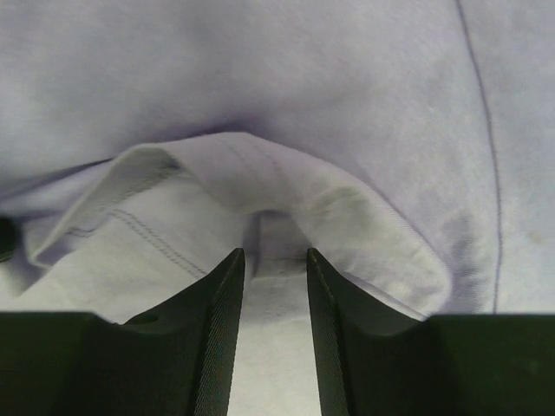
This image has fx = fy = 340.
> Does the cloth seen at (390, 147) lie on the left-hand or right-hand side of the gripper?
right
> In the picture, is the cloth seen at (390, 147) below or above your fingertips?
above
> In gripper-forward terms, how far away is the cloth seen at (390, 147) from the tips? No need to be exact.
2 centimetres
